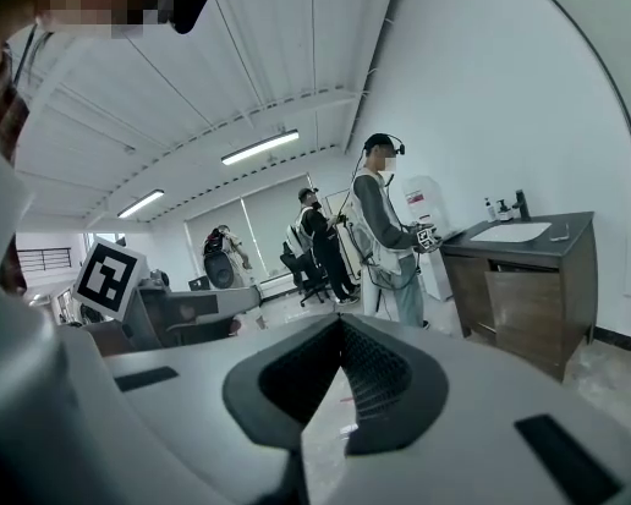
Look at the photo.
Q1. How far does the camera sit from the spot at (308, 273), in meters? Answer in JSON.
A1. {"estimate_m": 3.13}

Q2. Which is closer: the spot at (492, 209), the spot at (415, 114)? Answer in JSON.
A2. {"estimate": "spot at (492, 209)"}

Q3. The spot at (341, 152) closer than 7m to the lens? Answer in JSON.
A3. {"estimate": true}

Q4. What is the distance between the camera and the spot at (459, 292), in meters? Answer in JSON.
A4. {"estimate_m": 1.02}

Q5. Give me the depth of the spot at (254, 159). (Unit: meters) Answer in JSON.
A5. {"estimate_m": 3.53}

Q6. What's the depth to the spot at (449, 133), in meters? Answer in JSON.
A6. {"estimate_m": 1.04}

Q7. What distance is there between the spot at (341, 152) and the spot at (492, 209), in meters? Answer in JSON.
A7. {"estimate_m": 3.76}

